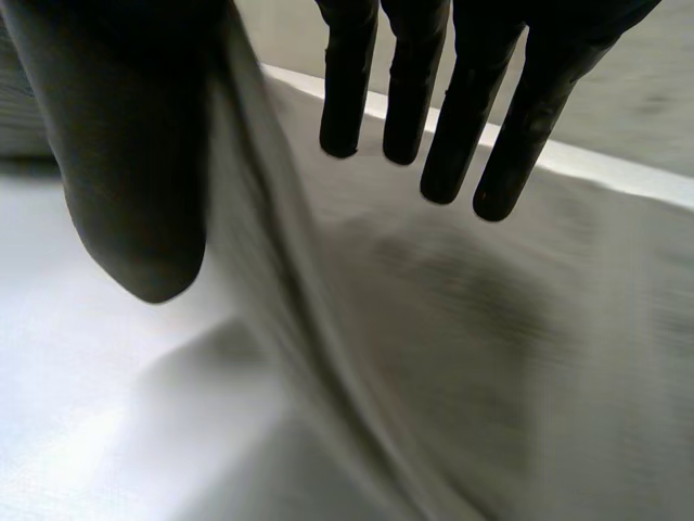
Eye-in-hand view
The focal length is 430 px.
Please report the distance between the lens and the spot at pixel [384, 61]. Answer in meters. Around 0.687 meters.
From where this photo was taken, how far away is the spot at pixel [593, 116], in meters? Around 0.561 meters.
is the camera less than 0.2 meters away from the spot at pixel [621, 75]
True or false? False.
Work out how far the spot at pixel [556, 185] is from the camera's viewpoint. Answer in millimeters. Around 478 millimeters.
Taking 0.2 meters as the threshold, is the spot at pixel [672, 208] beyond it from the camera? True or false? True.
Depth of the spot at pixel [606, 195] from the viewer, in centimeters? Around 46.8 centimeters.
